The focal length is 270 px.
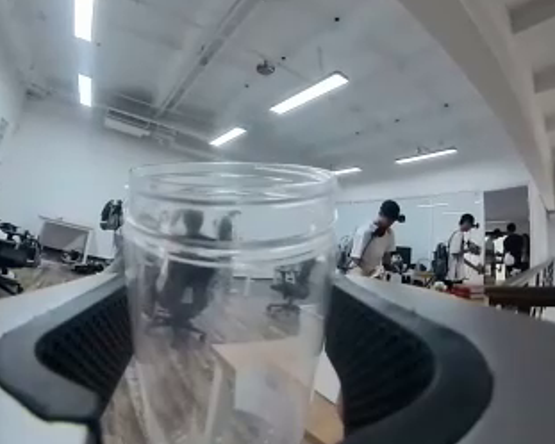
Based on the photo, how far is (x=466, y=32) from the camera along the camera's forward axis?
971mm

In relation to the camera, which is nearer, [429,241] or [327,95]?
[327,95]

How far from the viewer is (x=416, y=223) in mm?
5867

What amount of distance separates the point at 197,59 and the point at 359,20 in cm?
215.4

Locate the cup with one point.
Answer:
[223, 284]

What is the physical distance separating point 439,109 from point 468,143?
122.3cm

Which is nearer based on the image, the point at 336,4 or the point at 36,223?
the point at 336,4

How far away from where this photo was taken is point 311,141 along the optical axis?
6619 mm

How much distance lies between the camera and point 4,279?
207.9cm

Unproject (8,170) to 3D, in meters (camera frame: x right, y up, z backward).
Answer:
(-5.178, 0.650, -3.656)

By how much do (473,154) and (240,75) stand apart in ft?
15.927

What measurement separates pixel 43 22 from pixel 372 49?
4.507 meters

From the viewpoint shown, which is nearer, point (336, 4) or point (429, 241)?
point (336, 4)

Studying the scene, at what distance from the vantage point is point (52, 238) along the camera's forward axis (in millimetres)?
4320

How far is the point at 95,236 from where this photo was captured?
4.751 m

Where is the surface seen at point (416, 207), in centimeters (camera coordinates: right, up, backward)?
(308.1, 20.3, -589.5)

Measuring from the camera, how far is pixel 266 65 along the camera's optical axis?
238.6 centimetres

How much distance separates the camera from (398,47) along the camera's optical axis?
2937mm
